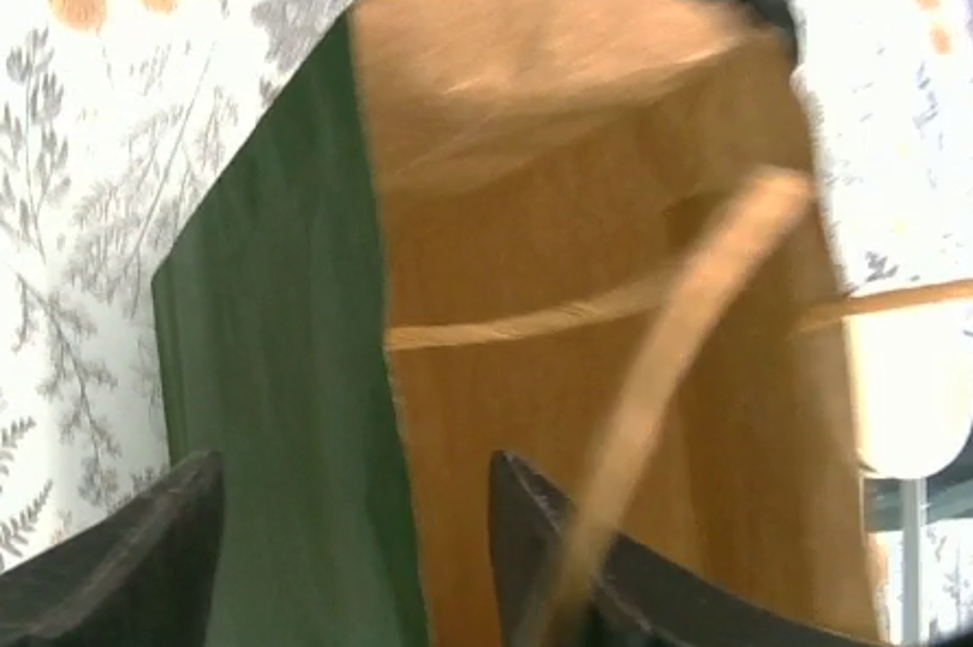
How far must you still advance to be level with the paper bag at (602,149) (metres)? 0.122 metres
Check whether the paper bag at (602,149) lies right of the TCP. Yes
